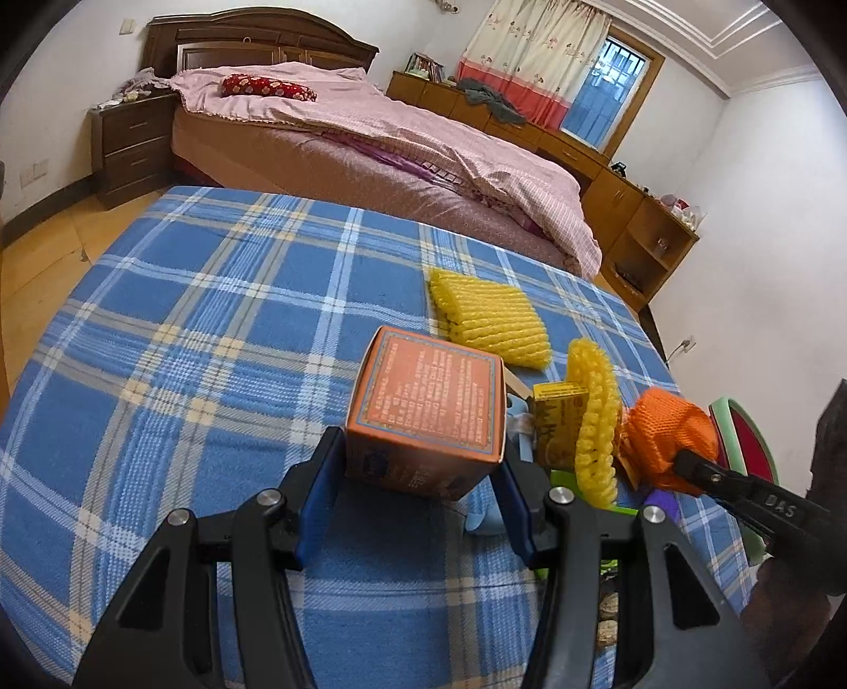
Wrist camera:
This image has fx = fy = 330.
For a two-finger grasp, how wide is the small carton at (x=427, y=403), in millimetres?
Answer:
48 mm
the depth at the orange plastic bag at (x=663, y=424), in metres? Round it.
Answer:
0.16 m
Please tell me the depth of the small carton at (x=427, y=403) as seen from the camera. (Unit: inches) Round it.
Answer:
4 in
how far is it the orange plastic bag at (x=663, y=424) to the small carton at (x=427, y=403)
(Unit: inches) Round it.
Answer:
7 in
